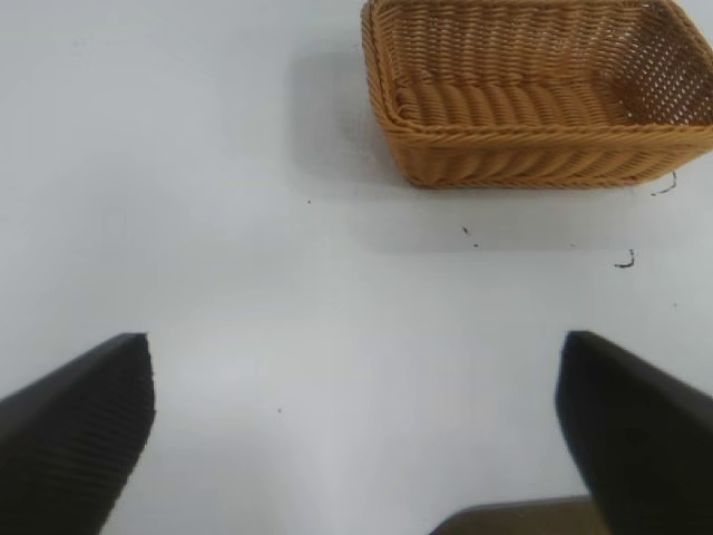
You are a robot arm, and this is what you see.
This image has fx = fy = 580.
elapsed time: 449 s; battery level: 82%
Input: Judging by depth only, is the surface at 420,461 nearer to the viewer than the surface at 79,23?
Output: yep
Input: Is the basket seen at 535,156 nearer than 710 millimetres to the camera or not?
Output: yep
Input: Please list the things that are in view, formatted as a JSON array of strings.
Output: ["brown woven basket", "white surface with small dark marks", "two dark gripper fingers", "brown area at the bottom edge"]
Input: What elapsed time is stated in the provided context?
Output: The stated elapsed time is 449 s.
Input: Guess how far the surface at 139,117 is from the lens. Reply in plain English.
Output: Measured from the camera, the surface at 139,117 is 416 millimetres away.
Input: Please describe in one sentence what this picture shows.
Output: The picture shows an empty brown woven basket on a white surface with a few small dark marks, with dark, blurred gripper fingers visible at the lower left and right edges.
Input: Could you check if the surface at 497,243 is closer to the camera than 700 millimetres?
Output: yep
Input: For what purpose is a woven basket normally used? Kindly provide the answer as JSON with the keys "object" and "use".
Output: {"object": "woven basket", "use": "holding, storing or carrying items"}
